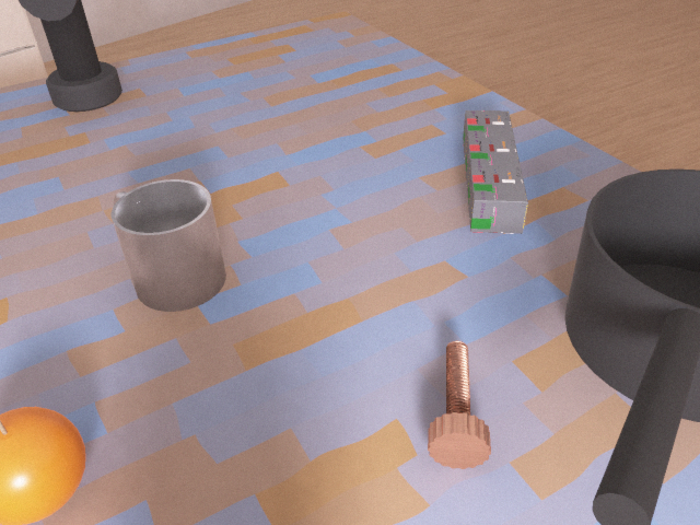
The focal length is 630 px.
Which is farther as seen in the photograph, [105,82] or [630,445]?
[105,82]

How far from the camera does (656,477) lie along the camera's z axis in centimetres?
26.3

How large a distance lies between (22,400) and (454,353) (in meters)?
0.312

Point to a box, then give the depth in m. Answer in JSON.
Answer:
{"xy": [493, 173], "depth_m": 0.604}

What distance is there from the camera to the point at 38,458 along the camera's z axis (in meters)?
0.352

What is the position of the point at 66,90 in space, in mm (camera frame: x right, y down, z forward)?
(-360, -218, 796)

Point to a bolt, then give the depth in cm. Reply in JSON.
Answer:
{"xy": [457, 428], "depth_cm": 38.0}

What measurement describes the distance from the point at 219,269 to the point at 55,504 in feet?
0.732

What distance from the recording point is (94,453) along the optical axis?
0.417 m

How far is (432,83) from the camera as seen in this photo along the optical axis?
0.851m

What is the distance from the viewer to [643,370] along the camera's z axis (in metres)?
0.418

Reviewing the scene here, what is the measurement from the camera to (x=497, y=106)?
0.792m

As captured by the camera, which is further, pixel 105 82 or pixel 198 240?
pixel 105 82

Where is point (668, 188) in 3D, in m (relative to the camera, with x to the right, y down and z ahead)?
(0.250, -0.058, 0.497)

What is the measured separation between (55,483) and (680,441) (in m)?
0.387

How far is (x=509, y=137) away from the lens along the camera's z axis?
2.156 feet

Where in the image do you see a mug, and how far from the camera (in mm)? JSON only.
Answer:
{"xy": [175, 254], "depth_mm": 485}

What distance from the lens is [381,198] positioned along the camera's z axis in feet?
2.103

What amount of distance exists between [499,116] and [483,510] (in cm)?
44.9

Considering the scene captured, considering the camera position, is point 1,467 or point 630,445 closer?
point 630,445
